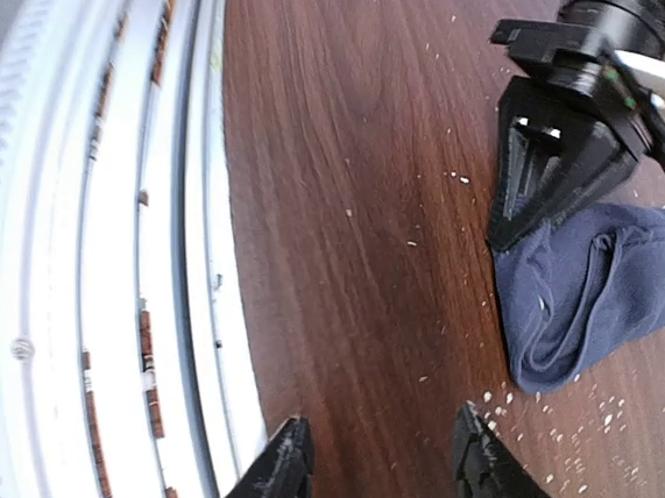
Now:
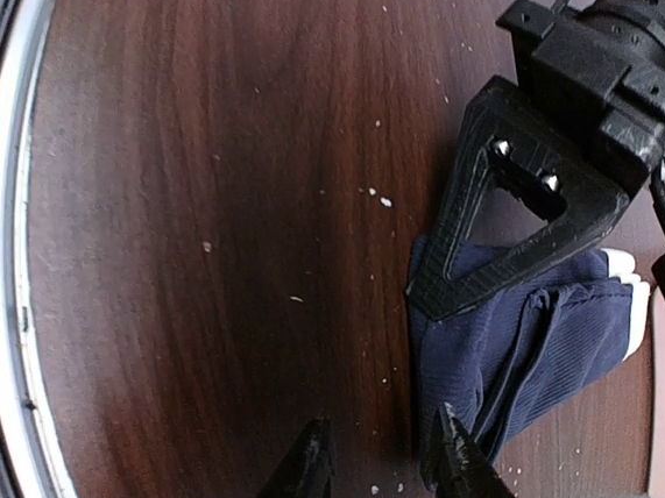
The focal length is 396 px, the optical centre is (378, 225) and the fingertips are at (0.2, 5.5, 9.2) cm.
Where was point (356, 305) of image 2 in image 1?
[454, 248]
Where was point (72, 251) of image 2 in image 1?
[261, 220]
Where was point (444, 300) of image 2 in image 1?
[505, 234]
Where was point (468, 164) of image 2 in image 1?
[506, 138]
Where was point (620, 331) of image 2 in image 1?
out of view
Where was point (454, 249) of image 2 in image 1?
[510, 200]
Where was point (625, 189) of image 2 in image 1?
[597, 117]
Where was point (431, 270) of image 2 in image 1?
[496, 217]
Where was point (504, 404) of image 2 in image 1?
[585, 324]
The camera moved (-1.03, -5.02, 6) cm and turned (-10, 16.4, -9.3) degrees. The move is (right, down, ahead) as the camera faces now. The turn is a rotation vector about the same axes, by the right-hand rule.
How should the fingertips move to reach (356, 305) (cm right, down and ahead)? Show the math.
Same point in image 1: (454, 248)
Lens distortion: small
With the camera's turn undone = (454, 248) rotated by (10, -16.4, 9.3) degrees = (341, 181)
Parallax in y = 181 − 305 = -124 px
Pixels from centre = 181 − 225 = -44 px
Depth = (focal length × move down − pixels from centre × move ahead) ÷ parallax = (396 × (-5.02) − (-44) × 6) ÷ (-124) = (-1987.92 − (-264)) ÷ (-124) = -1723.92 ÷ (-124) = 13.9 cm
Right of the camera = (x − centre x) × depth ÷ focal length = (356 − 378) × 13.9 ÷ 396 = -0.8 cm
Down from the camera = (y − centre y) × depth ÷ focal length = (305 − 225) × 13.9 ÷ 396 = 2.8 cm
Offset = (right, down, depth) − fingertips = (-0.8, 2.8, 13.9) − (0.2, 5.5, 9.2) = (-1.0, -2.7, 4.7) cm
Between the fingers? no
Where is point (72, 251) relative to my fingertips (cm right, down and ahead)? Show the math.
Same point in image 1: (261, 220)
Lens distortion: noticeable, but triangulation still works here
With the camera's turn undone = (261, 220) rotated by (10, -16.4, 9.3) degrees = (127, 111)
Parallax in y = 111 − 251 = -140 px
Pixels from centre = 111 − 225 = -114 px
Depth = (focal length × move down − pixels from centre × move ahead) ÷ parallax = (396 × (-5.02) − (-114) × 6) ÷ (-140) = (-1987.92 − (-684)) ÷ (-140) = -1303.92 ÷ (-140) = 9.3 cm
Right of the camera ≈ -9.1 cm
Down from the camera ≈ 0.8 cm
Offset = (right, down, depth) − fingertips = (-9.1, 0.8, 9.3) − (0.2, 5.5, 9.2) = (-9.3, -4.7, 0.1) cm
Between the fingers? no
